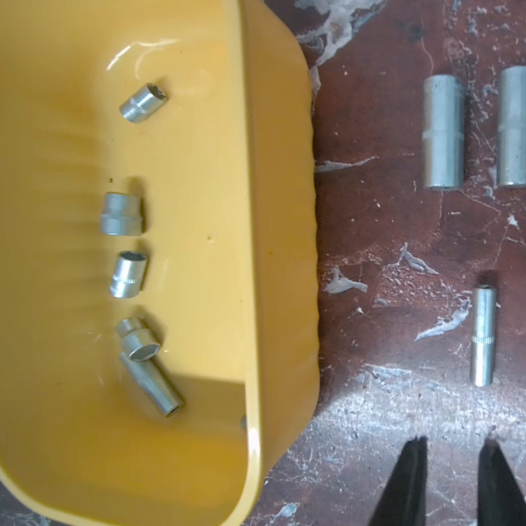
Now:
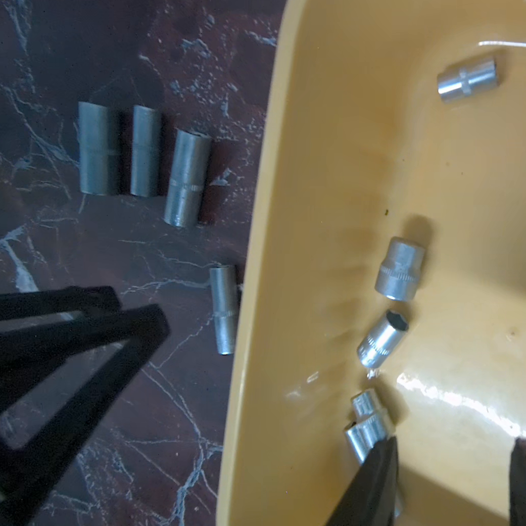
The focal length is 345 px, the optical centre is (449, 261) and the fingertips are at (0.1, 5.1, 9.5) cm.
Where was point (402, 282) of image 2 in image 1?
[122, 221]
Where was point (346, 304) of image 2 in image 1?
[86, 253]
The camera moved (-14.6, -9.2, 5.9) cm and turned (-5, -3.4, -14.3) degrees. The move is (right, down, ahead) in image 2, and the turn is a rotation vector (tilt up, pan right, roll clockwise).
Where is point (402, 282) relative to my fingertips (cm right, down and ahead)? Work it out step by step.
Match in image 1: (122, 221)
Lens distortion: small
Corrected for the turn = (122, 221) rotated by (5, 3.4, 14.3) degrees = (174, 118)
Disparity in x = 174 - 402 = -228 px
Pixels from centre = 174 - 449 = -275 px
Depth = (focal length * move right - pixels from centre * move ahead) / disparity = (345 * (-14.6) - (-275) * 5.9) / (-228) = (-5037 - (-1622.5)) / (-228) = -3414.5 / (-228) = 15.0 cm
Right of the camera = (x - centre x) * depth / focal length = (402 - 449) * 15.0 / 345 = -2.0 cm
Down from the camera = (y - centre y) * depth / focal length = (282 - 261) * 15.0 / 345 = 0.9 cm
From the fingertips = (right, down, depth) - fingertips = (-2.0, 0.9, 15.0) - (0.1, 5.1, 9.5) = (-2.1, -4.2, 5.5) cm
Between the fingers? no
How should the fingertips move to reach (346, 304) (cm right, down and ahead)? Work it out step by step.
Match in image 1: (86, 253)
Lens distortion: small
Corrected for the turn = (86, 253) rotated by (5, 3.4, 14.3) degrees = (137, 141)
Disparity in x = 137 - 346 = -209 px
Pixels from centre = 137 - 449 = -312 px
Depth = (focal length * move right - pixels from centre * move ahead) / disparity = (345 * (-14.6) - (-312) * 5.9) / (-209) = (-5037 - (-1840.8)) / (-209) = -3196.2 / (-209) = 15.3 cm
Right of the camera = (x - centre x) * depth / focal length = (346 - 449) * 15.3 / 345 = -4.6 cm
Down from the camera = (y - centre y) * depth / focal length = (304 - 261) * 15.3 / 345 = 1.9 cm
From the fingertips = (right, down, depth) - fingertips = (-4.6, 1.9, 15.3) - (0.1, 5.1, 9.5) = (-4.7, -3.2, 5.8) cm
Between the fingers? no
